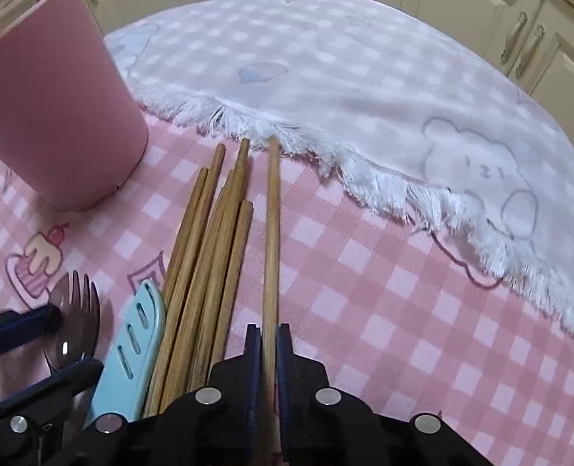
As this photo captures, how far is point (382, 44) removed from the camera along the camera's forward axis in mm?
203

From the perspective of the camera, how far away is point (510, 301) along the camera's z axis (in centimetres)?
12.7

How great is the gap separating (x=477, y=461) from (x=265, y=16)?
0.30m

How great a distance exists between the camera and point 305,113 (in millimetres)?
170

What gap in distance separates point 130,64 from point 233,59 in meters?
0.09

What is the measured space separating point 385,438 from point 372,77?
7.70 inches

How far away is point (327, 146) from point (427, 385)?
121 millimetres

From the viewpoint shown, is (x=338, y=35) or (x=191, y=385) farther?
(x=338, y=35)

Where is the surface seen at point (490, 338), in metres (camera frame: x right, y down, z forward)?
(0.095, 0.046, 0.121)

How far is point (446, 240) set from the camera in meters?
0.14

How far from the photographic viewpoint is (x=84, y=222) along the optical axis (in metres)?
0.15

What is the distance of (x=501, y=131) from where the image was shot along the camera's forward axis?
0.17 metres

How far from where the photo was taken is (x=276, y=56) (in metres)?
0.20

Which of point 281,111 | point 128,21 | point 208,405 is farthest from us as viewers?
point 128,21

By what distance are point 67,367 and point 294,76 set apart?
19.9cm

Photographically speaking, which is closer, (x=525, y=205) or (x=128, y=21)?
(x=525, y=205)

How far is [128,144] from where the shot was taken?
0.501 feet

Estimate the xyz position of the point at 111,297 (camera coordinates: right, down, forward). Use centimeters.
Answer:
(-8.2, 3.0, 13.3)

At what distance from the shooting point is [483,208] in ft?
0.46

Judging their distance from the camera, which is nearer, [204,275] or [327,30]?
[204,275]

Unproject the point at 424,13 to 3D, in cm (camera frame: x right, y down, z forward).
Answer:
(37.8, -59.9, 66.1)

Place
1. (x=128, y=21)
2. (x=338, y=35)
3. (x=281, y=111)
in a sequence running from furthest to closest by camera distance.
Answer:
(x=128, y=21), (x=338, y=35), (x=281, y=111)

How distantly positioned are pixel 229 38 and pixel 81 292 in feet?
0.67
